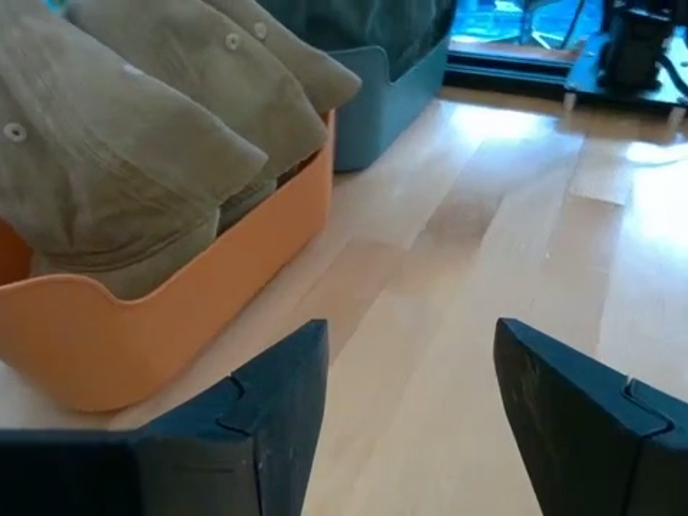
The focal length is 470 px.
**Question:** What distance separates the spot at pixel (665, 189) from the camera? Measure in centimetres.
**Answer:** About 38.7 centimetres.

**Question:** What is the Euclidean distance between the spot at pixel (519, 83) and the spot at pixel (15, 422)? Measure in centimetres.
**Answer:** About 57.0 centimetres.

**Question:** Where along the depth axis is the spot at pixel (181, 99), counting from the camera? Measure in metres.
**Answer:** About 0.212 metres.

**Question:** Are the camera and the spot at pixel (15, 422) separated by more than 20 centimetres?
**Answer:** Yes.

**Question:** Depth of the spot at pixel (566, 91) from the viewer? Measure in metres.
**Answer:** About 0.501 metres.

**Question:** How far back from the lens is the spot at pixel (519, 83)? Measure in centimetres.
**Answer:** About 54.4 centimetres.

